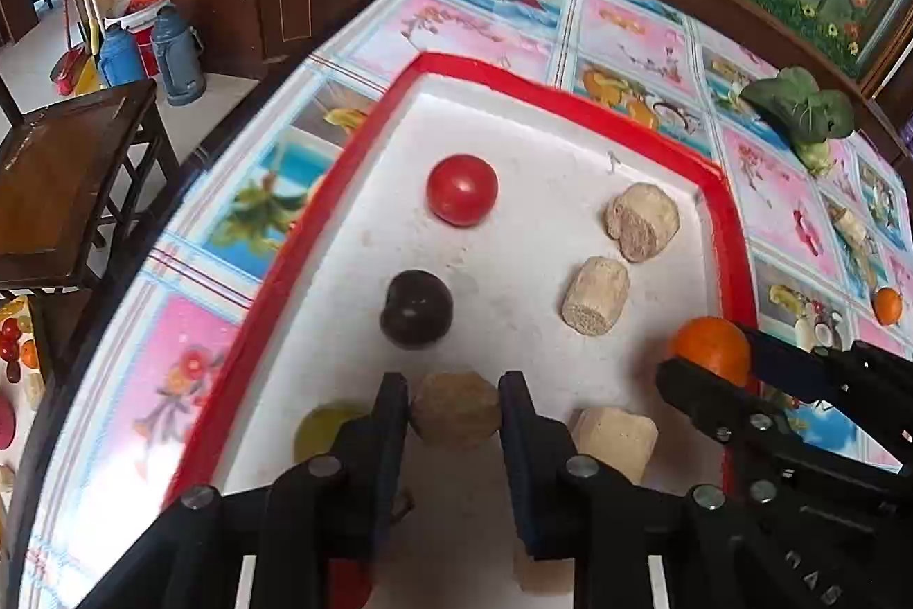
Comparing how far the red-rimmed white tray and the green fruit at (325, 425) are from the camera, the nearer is the green fruit.
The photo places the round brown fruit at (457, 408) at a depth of 0.11 metres.
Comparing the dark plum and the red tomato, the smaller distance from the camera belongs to the dark plum.
